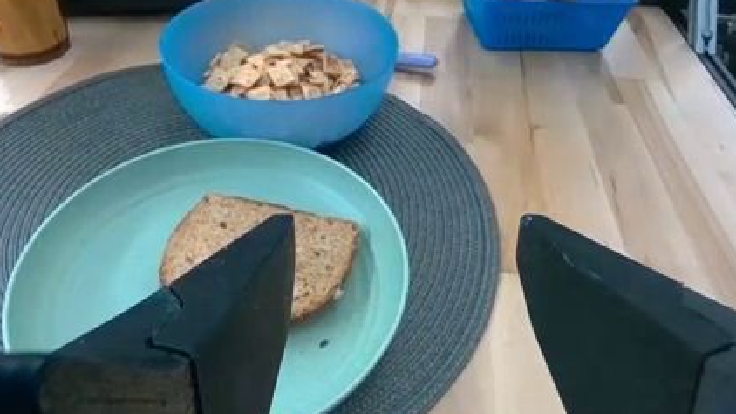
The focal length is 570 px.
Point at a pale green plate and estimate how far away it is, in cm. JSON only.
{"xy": [86, 268], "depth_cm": 30.5}
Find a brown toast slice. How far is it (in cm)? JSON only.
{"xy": [225, 215], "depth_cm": 33.2}
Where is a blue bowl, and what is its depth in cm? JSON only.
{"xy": [257, 18], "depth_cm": 48.0}
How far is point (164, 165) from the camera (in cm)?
35.1
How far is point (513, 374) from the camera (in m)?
0.282
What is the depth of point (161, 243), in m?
0.329
